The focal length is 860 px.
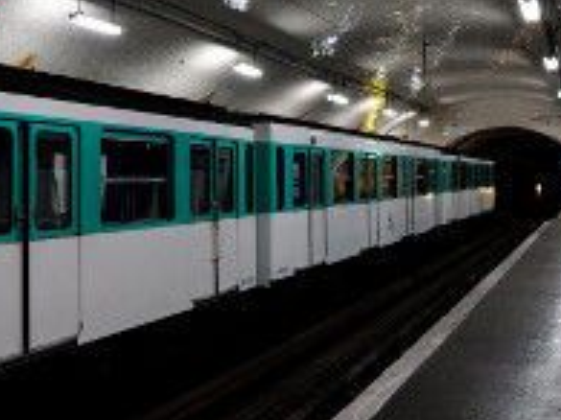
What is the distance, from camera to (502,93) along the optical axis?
1332 inches

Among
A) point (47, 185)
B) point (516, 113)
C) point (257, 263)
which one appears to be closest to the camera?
point (47, 185)

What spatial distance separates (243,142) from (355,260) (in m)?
9.82

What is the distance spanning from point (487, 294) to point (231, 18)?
867 centimetres

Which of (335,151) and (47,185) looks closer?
(47,185)

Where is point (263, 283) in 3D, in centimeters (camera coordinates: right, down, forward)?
(-17, 98, 1192)

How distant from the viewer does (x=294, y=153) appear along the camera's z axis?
13.0 m

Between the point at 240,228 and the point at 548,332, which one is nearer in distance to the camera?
the point at 548,332

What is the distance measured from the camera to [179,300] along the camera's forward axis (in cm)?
973

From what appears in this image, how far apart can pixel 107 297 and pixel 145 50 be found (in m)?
10.4

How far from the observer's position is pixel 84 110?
8036 millimetres

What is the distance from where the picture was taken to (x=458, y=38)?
20.6 m

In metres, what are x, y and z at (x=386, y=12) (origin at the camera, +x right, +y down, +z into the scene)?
(2.18, -4.04, 17.27)

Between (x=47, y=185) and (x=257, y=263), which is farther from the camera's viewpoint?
(x=257, y=263)

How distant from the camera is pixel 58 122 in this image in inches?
305

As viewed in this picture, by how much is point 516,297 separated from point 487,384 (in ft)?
15.3

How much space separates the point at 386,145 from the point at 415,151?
3366 mm

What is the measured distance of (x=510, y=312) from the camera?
9727mm

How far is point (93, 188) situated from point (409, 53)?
1603 cm

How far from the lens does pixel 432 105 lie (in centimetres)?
3582

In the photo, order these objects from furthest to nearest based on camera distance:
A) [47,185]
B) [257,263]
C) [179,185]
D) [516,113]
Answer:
[516,113] → [257,263] → [179,185] → [47,185]

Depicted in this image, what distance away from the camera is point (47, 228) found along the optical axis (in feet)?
24.7

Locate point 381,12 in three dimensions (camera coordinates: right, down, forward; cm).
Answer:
(206, -404, 1726)
